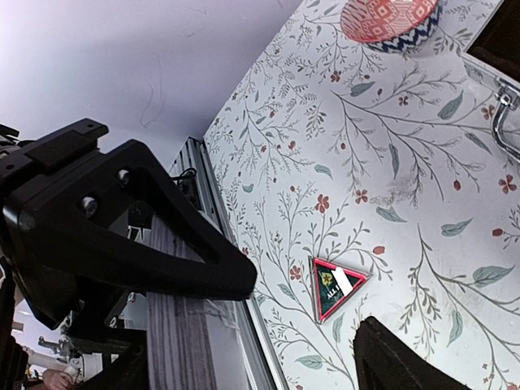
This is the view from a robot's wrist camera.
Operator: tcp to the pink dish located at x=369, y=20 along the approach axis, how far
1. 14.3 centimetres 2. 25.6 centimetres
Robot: 2
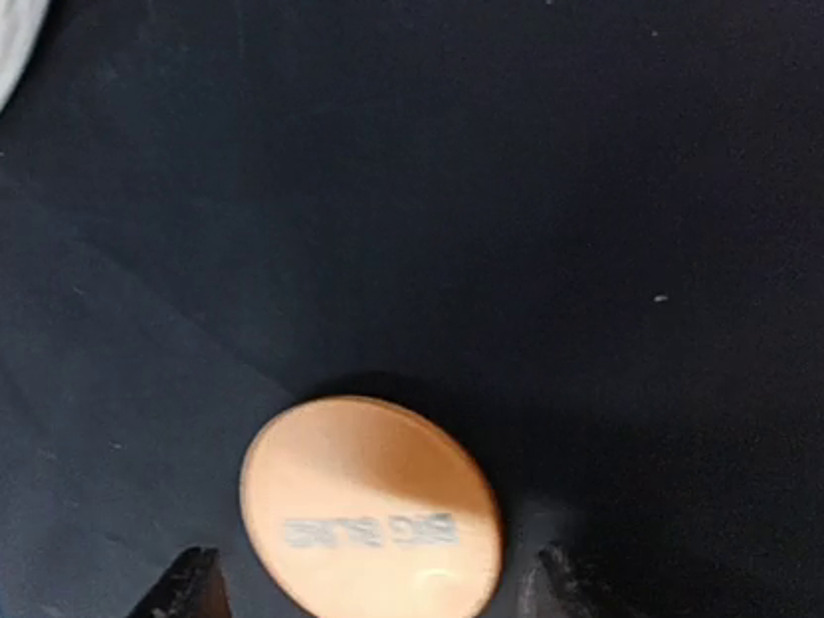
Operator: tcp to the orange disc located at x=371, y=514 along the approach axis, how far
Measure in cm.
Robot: 1.4 centimetres
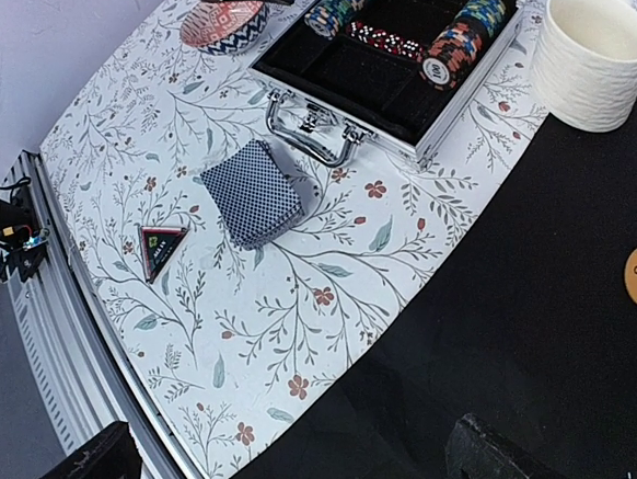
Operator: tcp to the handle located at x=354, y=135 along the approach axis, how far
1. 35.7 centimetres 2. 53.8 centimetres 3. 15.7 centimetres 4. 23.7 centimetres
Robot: 4
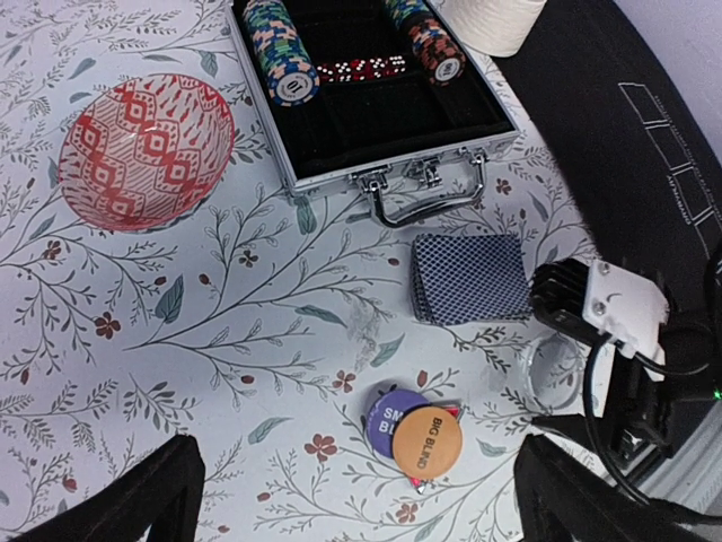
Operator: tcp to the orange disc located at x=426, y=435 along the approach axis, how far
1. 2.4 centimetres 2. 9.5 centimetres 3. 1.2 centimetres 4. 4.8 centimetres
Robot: 2
